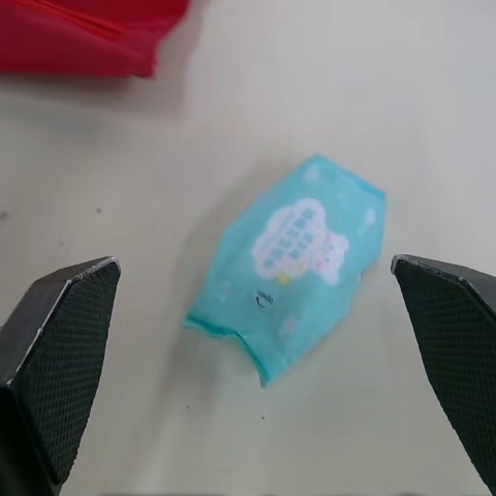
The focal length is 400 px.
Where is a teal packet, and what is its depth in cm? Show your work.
Position in the image: (289, 260)
Edges: (236, 220), (349, 309)
Size in pixels = sqrt((349 - 236)^2 + (309 - 220)^2) = 144 px
True size ≈ 5.6 cm
Distance from the camera = focal length * true size / size in pixels = 400 * 5.6 / 144 = 15.6 cm
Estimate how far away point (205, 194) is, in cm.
18.0
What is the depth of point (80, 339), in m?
0.07
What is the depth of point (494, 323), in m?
0.07
